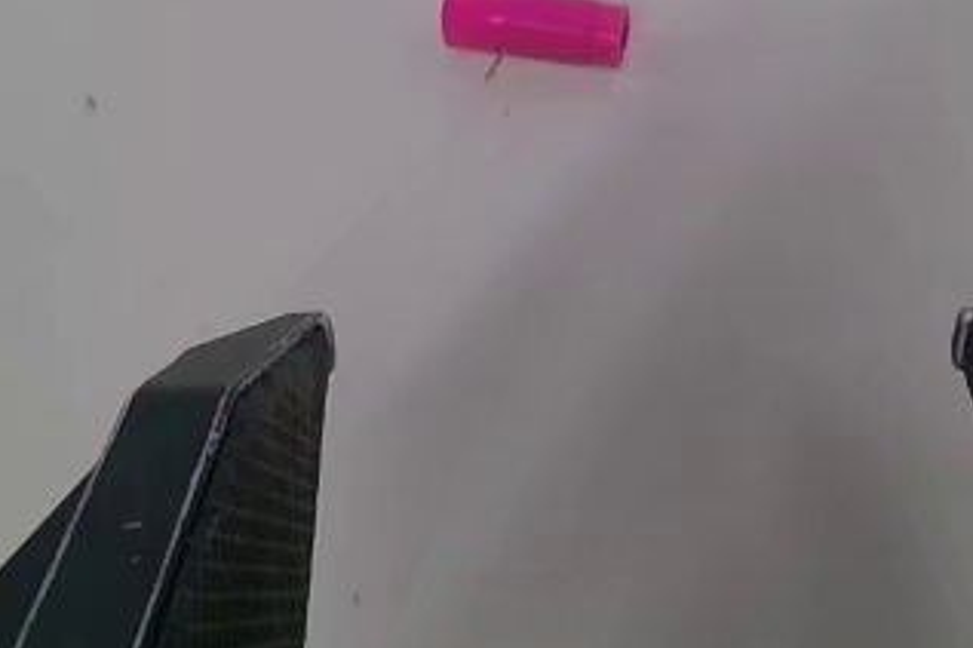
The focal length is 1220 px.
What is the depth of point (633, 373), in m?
0.15
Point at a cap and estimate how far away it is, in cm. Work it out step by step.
Pixel: (535, 26)
Endpoints: (442, 9), (624, 35)
Size in pixels = √((624 − 442)² + (35 − 9)²) = 184 px
Physical size ≈ 2.8 cm
Distance from the camera = focal length × physical size / size in pixels = 1220 × 2.8 / 184 = 18.6 cm
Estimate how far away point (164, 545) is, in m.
0.06
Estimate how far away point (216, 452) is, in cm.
7.0
